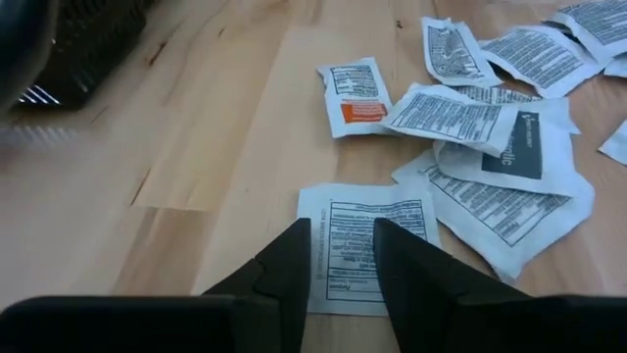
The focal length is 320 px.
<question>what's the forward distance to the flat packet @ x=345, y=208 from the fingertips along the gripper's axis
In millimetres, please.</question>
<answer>12mm forward.</answer>
